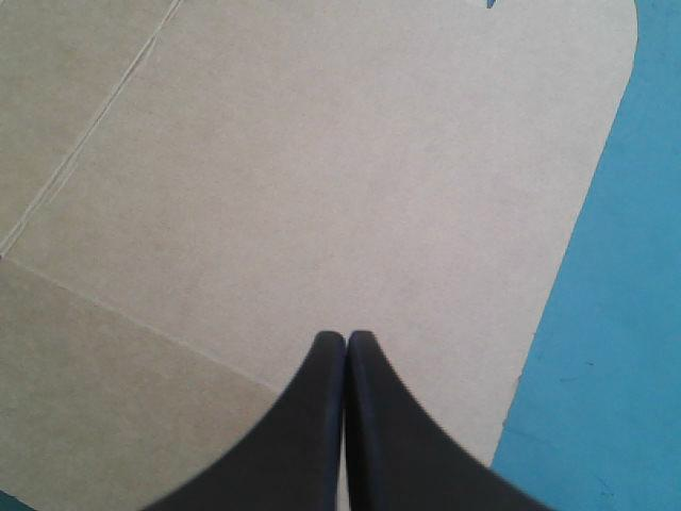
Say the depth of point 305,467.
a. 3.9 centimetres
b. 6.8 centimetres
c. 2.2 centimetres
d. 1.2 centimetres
b. 6.8 centimetres

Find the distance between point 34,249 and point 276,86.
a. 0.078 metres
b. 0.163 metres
b. 0.163 metres

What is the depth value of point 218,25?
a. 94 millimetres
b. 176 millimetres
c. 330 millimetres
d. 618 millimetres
c. 330 millimetres

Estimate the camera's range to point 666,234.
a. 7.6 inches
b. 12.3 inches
b. 12.3 inches

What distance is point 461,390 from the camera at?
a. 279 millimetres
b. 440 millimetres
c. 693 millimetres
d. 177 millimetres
a. 279 millimetres

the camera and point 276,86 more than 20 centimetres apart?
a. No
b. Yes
b. Yes

